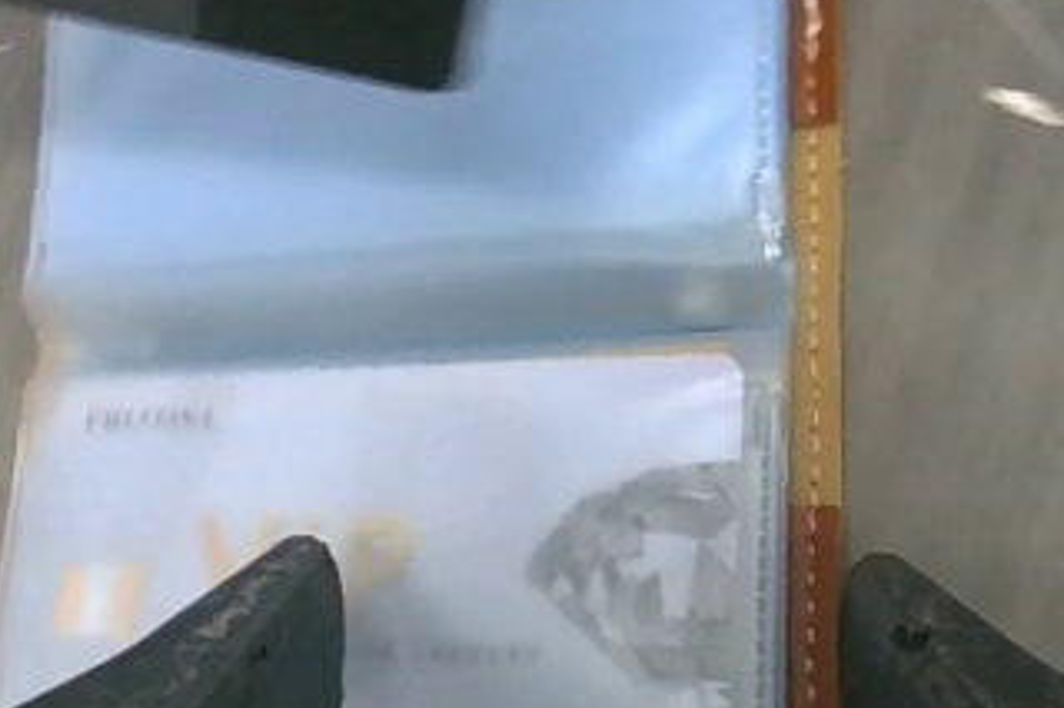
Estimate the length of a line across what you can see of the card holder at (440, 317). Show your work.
Real size: about 9.8 cm
Opposite edges: (38, 385), (836, 385)
Apparent size = 836 - 38 = 798 px
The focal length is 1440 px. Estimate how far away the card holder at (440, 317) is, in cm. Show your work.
Depth = focal length * real size / apparent size = 1440 * 9.8 / 798 = 17.7 cm
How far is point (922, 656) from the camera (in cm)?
11.1
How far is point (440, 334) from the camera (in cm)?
16.5
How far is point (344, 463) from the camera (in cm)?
16.2
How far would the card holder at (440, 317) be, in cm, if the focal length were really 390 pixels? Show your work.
Depth = focal length * real size / apparent size = 390 * 9.8 / 798 = 4.8 cm
